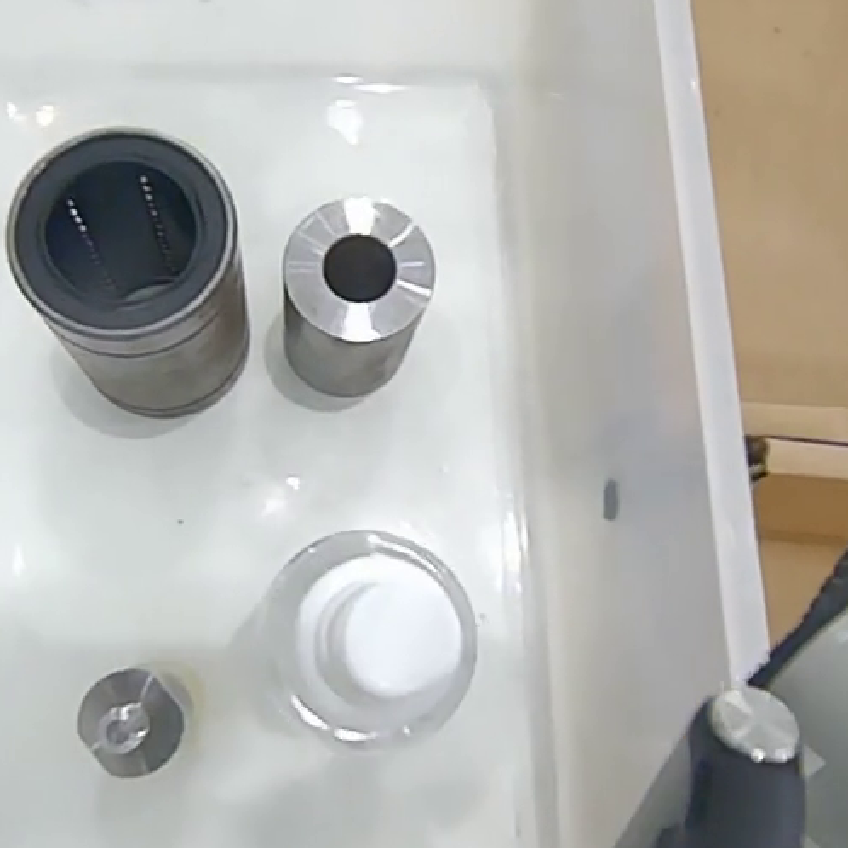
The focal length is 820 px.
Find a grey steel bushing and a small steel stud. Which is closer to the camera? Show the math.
Grey steel bushing: at (360, 290), depth ~ 21.4 cm
Small steel stud: at (128, 714), depth ~ 18.6 cm
Compare the depths: 18.6 < 21.4
Closer: small steel stud
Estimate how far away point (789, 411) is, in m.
0.185
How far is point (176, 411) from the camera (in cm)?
24.1
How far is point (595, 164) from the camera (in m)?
0.204
